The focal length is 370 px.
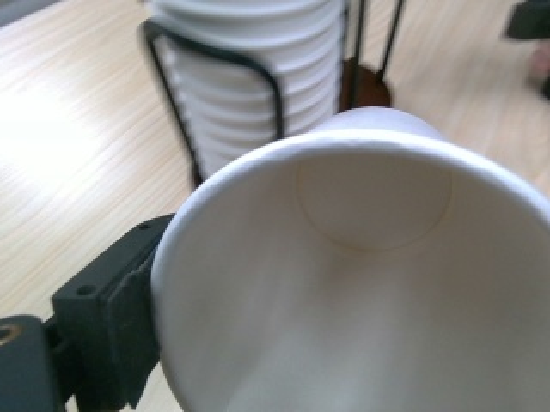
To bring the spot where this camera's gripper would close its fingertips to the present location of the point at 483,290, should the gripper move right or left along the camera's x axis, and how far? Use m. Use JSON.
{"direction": "right", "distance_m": 0.027}

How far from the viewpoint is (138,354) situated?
6.9cm

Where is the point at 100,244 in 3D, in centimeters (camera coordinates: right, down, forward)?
(-10.9, 2.4, 24.5)

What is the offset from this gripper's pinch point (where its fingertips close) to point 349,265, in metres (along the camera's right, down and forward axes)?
(0.005, 0.013, 0.013)

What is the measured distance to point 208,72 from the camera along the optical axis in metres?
0.163

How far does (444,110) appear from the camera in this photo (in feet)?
1.037

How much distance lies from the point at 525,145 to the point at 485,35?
18.0cm

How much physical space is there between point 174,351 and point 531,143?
0.325 meters

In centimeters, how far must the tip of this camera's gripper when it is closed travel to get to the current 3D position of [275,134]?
7.3

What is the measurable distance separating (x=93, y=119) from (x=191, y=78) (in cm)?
18.7

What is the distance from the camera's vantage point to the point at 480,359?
0.075 meters

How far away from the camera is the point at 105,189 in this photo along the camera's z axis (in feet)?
0.896

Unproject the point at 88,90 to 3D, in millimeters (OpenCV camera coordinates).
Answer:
(-165, -103, 347)

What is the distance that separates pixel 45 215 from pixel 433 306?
10.07 inches

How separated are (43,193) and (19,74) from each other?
0.161m

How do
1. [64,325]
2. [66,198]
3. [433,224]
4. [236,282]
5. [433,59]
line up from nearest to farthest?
1. [64,325]
2. [236,282]
3. [433,224]
4. [66,198]
5. [433,59]

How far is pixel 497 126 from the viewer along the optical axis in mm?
302

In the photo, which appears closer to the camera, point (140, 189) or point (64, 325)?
point (64, 325)

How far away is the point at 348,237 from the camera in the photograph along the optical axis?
129 mm

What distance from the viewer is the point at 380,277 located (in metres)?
0.115

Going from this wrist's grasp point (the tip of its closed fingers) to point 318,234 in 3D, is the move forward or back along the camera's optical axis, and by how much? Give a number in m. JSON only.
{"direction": "forward", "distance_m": 0.019}

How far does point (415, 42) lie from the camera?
38.7 centimetres

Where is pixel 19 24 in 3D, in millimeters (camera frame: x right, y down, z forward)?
(-269, -193, 421)

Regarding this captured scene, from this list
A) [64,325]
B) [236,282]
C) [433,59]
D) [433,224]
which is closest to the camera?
[64,325]

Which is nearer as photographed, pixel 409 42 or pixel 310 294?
pixel 310 294

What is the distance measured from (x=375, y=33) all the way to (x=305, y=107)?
0.902ft

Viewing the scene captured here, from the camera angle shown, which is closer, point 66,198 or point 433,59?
point 66,198
